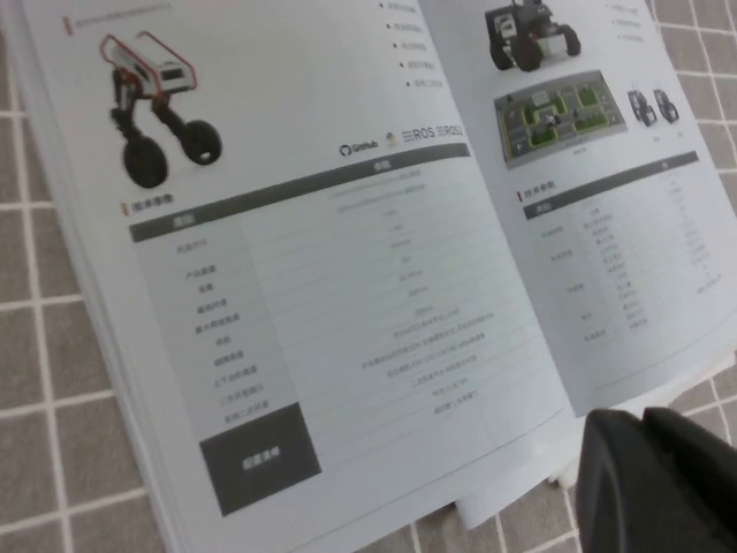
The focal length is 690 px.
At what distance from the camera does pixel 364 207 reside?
335 millimetres

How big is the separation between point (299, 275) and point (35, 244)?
11.0 centimetres

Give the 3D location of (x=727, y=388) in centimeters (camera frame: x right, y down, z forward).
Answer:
(23.6, 6.7, 45.7)

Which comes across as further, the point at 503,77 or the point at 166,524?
the point at 503,77

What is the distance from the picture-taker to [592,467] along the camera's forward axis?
0.347ft

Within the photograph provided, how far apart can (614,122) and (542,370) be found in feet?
0.559

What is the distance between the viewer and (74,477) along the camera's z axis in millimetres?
275

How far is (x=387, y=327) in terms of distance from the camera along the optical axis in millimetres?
327

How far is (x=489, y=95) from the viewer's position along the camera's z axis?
388mm

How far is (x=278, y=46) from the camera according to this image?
343 mm

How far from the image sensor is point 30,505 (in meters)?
0.266

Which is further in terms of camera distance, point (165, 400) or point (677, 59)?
point (677, 59)

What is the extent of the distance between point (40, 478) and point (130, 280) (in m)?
0.085

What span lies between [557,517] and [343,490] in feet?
0.402

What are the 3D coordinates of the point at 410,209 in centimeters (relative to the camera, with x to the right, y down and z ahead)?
(2.3, -3.8, 34.6)

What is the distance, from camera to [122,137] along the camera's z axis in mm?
309

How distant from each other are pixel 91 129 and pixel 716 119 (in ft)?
1.390

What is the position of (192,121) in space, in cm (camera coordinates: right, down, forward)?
(-7.7, -7.4, 31.6)

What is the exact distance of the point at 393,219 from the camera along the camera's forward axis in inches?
13.39

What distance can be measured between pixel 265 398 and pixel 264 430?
0.014 m
